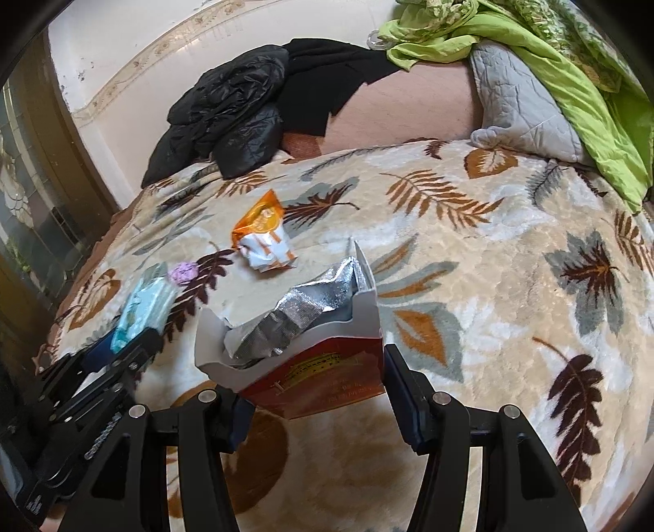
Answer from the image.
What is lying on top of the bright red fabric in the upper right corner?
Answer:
The fabric in the upper right corner is bright green, not red, and a patterned green and white cloth lies on it.
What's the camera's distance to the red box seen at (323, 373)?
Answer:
3.4 inches
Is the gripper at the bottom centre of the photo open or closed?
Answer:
The gripper is open, with its two jaws spread apart on either side of the box.
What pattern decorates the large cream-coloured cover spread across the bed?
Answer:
A leaf pattern
